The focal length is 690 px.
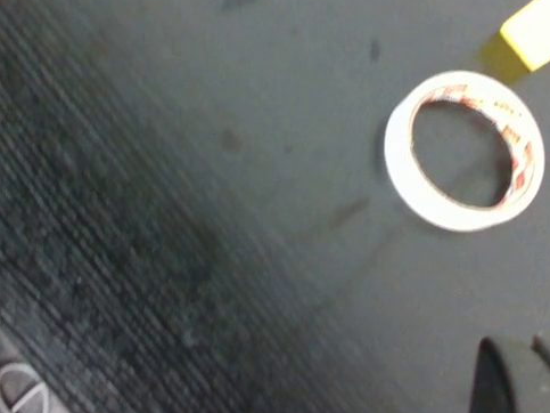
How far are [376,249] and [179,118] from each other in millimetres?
136

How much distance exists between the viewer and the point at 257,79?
1.327ft

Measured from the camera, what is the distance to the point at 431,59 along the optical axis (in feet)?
1.451

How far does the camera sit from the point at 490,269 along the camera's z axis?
16.52 inches

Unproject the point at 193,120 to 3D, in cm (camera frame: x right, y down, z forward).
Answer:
(-4.6, -4.9, 38.7)

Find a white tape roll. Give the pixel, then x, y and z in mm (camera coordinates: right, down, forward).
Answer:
(465, 148), at (118, -36, 433)

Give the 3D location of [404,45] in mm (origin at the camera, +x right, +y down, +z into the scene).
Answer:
(82, -102, 439)

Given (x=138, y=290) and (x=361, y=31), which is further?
(x=361, y=31)

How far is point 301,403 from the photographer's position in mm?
370

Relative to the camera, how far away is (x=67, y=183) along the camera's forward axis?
36.0 centimetres

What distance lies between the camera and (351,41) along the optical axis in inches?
16.88

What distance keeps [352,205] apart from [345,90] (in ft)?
0.236

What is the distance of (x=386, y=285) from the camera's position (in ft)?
1.308

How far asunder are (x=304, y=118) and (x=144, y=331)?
6.07 inches

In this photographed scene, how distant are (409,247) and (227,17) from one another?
173mm

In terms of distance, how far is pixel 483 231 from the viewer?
42.4 centimetres

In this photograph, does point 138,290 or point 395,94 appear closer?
point 138,290
